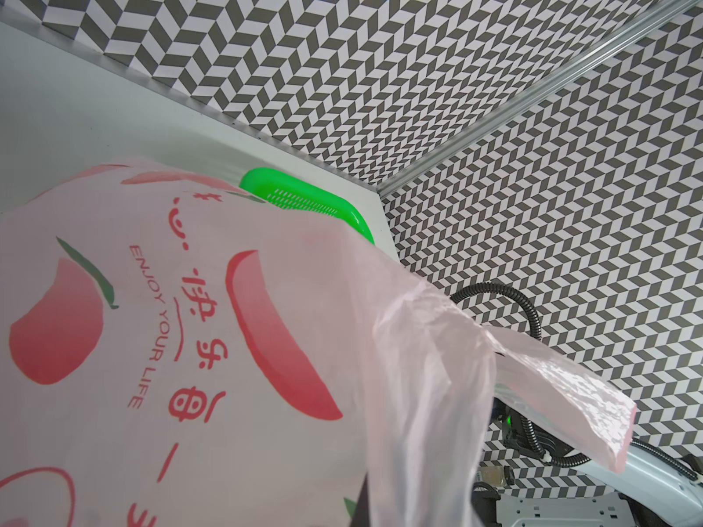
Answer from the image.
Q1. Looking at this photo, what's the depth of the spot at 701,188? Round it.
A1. about 53 centimetres

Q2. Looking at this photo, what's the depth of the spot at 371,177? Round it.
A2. about 87 centimetres

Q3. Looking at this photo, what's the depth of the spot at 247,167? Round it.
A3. about 53 centimetres

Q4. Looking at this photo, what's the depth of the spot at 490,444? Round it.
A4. about 75 centimetres

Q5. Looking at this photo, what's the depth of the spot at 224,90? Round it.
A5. about 51 centimetres

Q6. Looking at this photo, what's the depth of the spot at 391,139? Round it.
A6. about 74 centimetres

